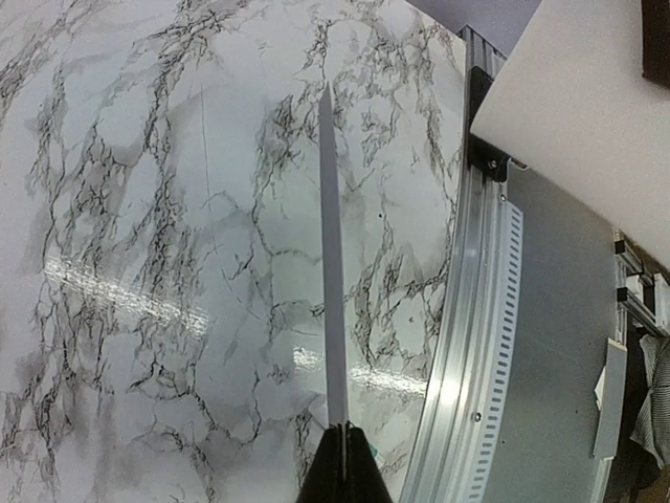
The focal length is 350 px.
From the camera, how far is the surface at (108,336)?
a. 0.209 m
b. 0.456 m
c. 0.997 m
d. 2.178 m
a. 0.209 m
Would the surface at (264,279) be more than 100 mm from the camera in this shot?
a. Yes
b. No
a. Yes
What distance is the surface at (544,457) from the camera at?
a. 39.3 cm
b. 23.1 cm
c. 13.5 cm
a. 39.3 cm
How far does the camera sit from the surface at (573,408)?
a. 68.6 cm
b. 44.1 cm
b. 44.1 cm
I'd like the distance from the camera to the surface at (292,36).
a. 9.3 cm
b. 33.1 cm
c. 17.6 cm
b. 33.1 cm
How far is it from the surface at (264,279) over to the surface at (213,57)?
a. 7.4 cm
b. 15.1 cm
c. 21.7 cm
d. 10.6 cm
c. 21.7 cm
